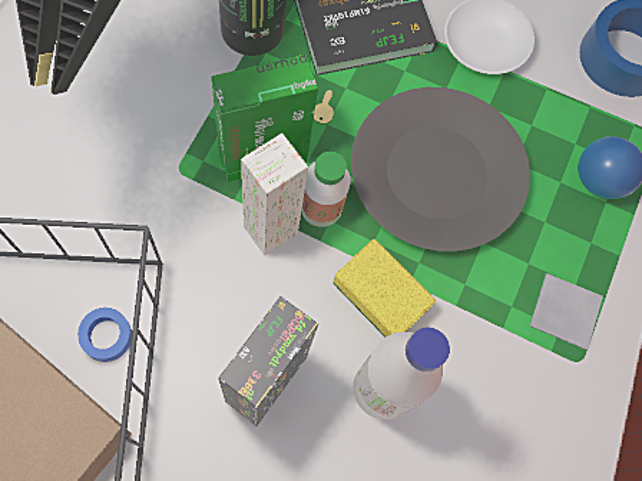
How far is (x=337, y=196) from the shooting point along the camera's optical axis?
795 millimetres

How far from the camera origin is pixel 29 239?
84.3 centimetres

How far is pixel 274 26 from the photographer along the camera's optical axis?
2.916 feet

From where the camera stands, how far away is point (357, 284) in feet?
2.693

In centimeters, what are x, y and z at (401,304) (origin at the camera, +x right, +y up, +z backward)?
(8.0, -6.3, -81.8)

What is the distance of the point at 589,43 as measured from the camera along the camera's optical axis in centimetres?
93.3

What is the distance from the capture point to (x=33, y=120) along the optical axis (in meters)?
0.884

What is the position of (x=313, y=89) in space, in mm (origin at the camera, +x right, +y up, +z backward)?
(-7, 138, -728)

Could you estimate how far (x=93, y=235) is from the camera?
33.47 inches

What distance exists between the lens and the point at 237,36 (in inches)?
35.28

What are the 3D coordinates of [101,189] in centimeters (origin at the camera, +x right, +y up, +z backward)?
(-24.2, 5.6, -86.6)

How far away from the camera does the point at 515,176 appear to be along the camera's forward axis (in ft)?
2.922
